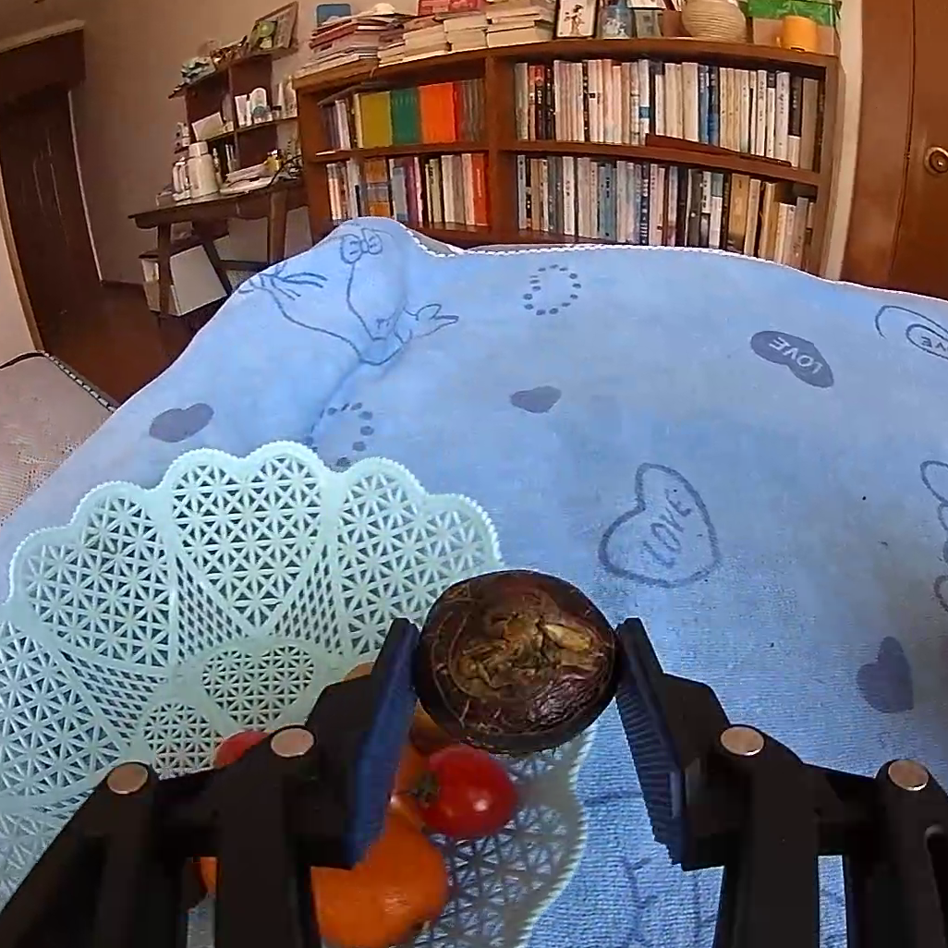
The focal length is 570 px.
The true width of the dark brown wrinkled fruit is 38 millimetres.
In this image, the depth of the bookshelf near (505, 156) is roughly 1298 millimetres.
Given the blue towel and the dark brown wrinkled fruit, the farther one from the lens is the blue towel.
